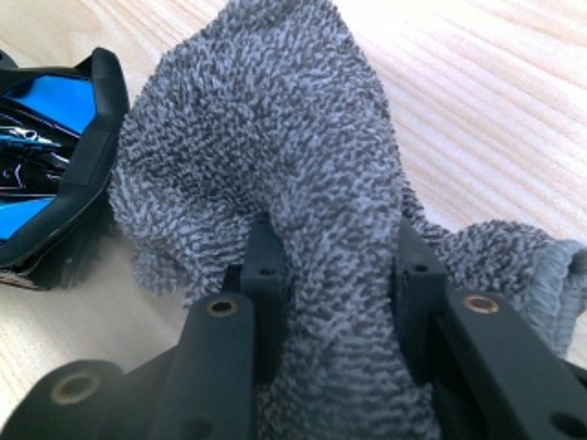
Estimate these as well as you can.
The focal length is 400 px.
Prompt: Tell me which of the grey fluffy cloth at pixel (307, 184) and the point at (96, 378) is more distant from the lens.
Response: The grey fluffy cloth at pixel (307, 184)

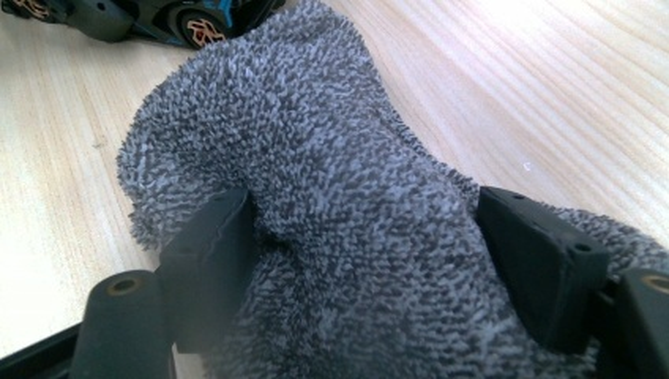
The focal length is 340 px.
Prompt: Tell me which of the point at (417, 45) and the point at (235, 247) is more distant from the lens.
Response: The point at (417, 45)

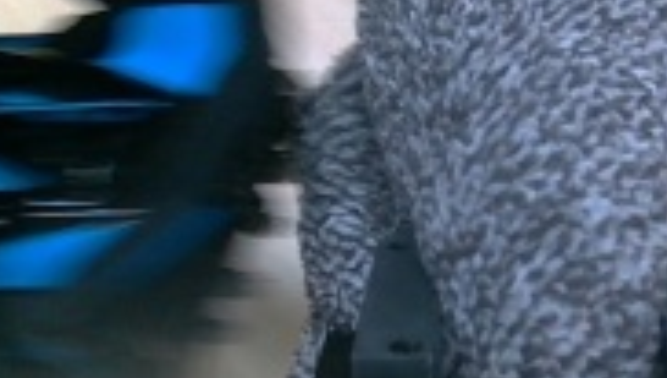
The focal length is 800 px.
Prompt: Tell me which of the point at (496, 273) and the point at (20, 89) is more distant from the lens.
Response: The point at (20, 89)

